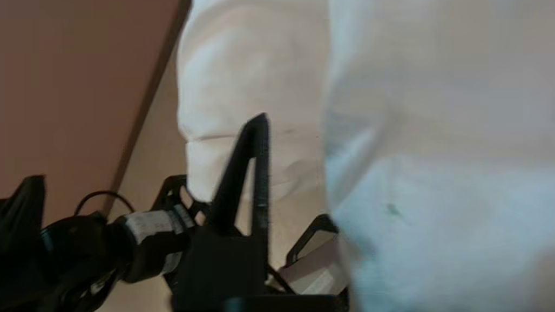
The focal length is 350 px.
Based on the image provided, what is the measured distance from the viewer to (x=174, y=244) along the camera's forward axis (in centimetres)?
45.1

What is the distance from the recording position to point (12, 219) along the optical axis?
1.002ft

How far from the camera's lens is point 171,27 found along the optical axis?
53.54 inches

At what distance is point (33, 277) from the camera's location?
0.315 m

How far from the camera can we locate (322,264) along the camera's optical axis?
0.668 metres

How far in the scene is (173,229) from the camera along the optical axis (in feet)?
1.501

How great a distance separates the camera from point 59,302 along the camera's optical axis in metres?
0.351

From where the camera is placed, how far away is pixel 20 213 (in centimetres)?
30.2

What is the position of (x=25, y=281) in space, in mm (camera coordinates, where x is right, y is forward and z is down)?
(-219, 311, 109)

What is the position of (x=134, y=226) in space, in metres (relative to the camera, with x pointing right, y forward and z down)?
(-0.176, 0.436, 0.087)

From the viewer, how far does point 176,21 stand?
1350mm
